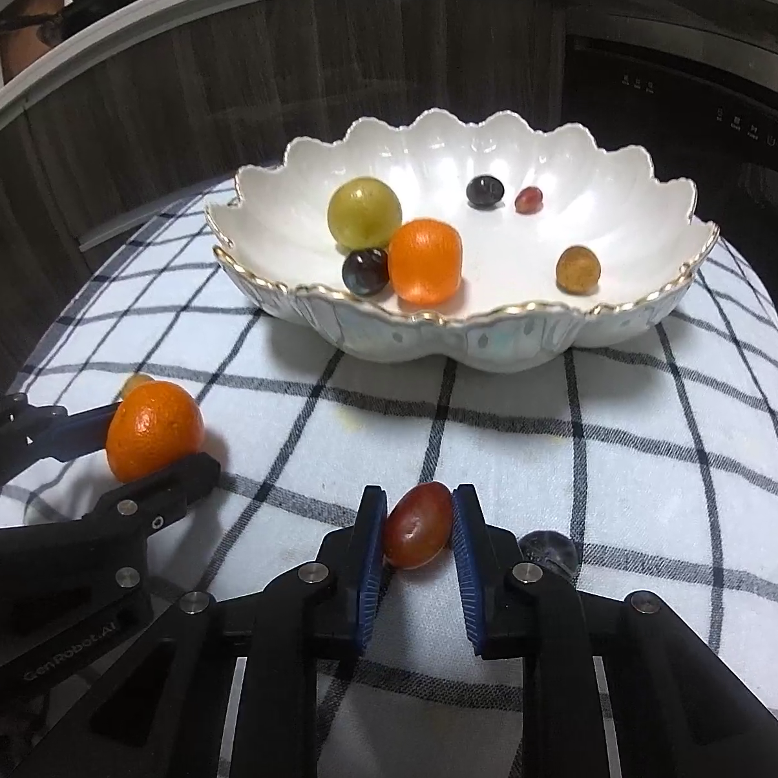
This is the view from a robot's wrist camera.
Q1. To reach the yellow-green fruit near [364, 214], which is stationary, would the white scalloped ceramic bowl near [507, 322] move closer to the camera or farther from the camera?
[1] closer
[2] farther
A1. 2

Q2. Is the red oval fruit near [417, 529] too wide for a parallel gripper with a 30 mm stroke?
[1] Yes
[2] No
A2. 2

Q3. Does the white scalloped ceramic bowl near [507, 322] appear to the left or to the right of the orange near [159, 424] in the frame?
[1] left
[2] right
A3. 2

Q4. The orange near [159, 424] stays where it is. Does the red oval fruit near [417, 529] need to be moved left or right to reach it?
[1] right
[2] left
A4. 2

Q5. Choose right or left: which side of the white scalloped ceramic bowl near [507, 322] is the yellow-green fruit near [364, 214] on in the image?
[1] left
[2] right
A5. 1

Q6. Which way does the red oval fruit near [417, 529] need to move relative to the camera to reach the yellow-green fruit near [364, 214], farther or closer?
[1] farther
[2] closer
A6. 1

